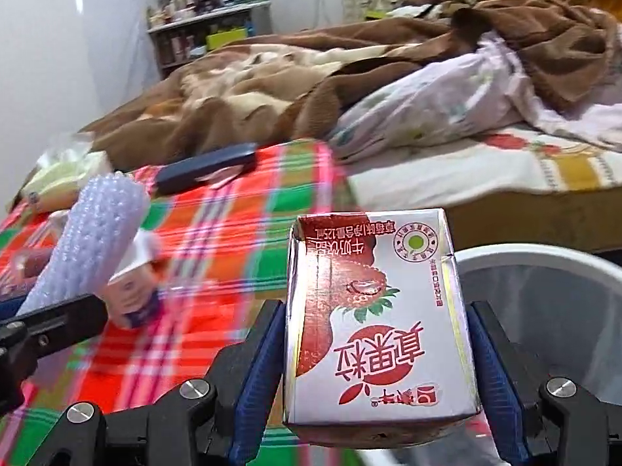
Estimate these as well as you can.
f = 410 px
If the camera pans left, will the bin located at (611, 274) drift toward the middle of the frame?
no
If the right half of the photo were blacked out, could you still see the part of the bin located at (611, 274)?
no
